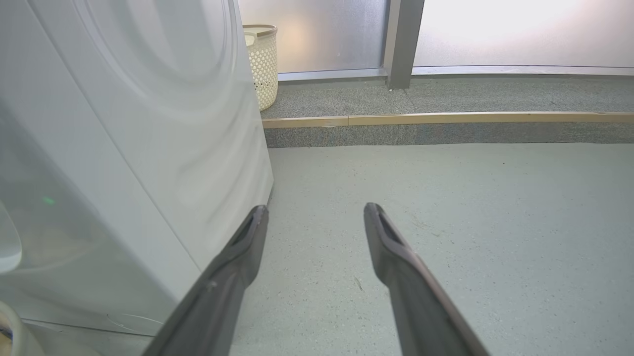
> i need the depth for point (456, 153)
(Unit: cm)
Roughly 85.7 centimetres.
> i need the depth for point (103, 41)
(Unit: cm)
Roughly 19.0 centimetres.
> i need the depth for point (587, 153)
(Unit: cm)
Roughly 81.6 centimetres.
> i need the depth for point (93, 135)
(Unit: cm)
Roughly 18.6 centimetres.
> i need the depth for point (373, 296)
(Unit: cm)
Roughly 48.9 centimetres.
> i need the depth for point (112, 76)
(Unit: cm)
Roughly 20.1 centimetres.
